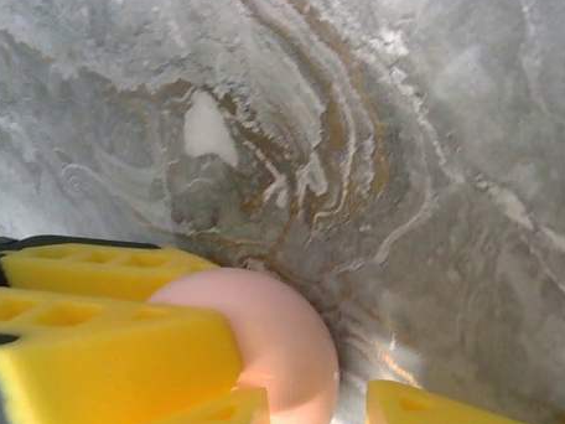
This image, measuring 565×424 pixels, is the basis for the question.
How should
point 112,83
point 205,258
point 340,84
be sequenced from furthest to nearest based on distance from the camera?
point 112,83 → point 205,258 → point 340,84

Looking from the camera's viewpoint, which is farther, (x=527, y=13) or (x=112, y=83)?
(x=112, y=83)

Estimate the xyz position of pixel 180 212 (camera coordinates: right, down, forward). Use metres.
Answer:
(-0.030, 0.000, 0.143)

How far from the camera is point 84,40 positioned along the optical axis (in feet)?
0.52

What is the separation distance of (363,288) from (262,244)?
31 millimetres

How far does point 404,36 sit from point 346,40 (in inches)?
0.48

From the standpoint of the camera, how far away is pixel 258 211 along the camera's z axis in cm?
11.8

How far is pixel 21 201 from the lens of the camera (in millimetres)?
244

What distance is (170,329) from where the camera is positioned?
85 mm

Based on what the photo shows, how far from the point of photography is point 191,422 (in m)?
0.07

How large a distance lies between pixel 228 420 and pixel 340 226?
4.4 cm

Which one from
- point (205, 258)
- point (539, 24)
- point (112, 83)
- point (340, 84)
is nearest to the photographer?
point (539, 24)

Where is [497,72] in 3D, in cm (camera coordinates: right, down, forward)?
(3.2, -2.1, 7.1)

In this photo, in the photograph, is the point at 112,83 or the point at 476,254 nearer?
the point at 476,254

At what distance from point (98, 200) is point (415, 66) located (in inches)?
5.34

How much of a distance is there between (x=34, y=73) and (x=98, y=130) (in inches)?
1.95

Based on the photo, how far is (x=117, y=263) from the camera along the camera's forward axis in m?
0.12

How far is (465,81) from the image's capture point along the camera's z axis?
0.245 feet

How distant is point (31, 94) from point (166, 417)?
163 mm

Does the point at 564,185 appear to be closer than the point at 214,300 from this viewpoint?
Yes

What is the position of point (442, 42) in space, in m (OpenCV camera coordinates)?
(0.025, -0.027, 0.076)

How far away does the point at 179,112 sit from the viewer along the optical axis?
131mm

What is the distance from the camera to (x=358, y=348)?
10.6cm
